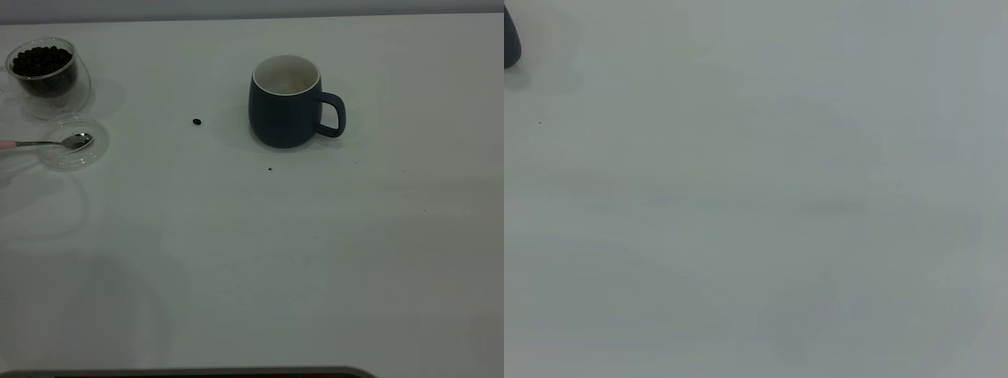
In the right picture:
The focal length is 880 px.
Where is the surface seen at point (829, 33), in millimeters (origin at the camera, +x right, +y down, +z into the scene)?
(53, -110, 636)

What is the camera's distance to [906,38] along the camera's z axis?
0.638m

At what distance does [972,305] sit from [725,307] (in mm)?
145

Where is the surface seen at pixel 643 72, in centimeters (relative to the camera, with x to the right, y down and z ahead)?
(-7.8, -8.0, 60.7)

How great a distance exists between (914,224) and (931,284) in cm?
4.2

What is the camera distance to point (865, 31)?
640 mm

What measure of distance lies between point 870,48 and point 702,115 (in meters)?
0.133

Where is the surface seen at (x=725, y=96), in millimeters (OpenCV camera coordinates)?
(-21, -63, 600)

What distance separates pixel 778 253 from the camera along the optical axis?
0.537 meters

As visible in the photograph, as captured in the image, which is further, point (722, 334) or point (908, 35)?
point (908, 35)

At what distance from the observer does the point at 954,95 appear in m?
0.613

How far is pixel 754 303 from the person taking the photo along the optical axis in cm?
51.9

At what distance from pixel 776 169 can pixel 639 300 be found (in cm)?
12.6

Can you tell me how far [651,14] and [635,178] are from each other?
0.463 feet

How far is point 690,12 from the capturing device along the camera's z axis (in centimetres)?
63.9

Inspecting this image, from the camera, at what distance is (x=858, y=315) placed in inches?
20.45

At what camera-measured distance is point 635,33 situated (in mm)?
626

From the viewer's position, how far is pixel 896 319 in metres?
0.519

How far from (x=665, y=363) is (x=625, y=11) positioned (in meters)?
0.270

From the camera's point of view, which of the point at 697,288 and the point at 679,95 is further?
the point at 679,95

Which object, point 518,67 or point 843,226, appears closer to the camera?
point 843,226
